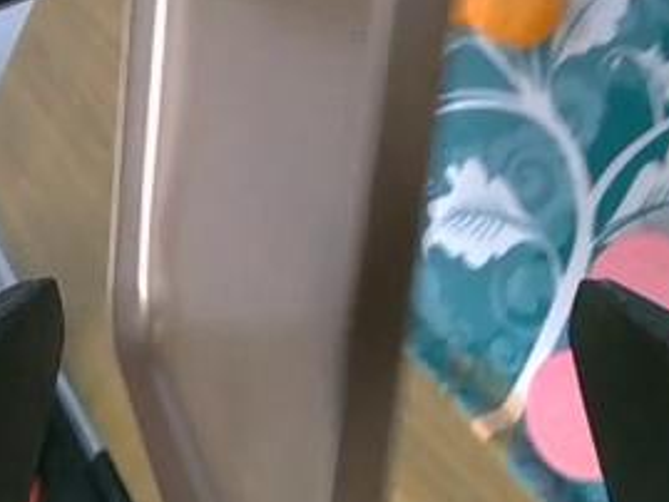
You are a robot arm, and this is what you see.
Q: From the camera's viewpoint, is point x=55, y=58 closer in than point x=645, y=456? Write 1 for yes and 0 for no.
A: 0
Q: From the camera's viewpoint, is point x=461, y=473 closer in than point x=294, y=219? Write 1 for yes and 0 for no.
A: 0
Q: From the camera's viewpoint, is point x=600, y=257 closer in than point x=247, y=448? Write 1 for yes and 0 for no.
A: 0
Q: Along the viewing direction, how far away is point x=530, y=296?
A: ~14.6 inches
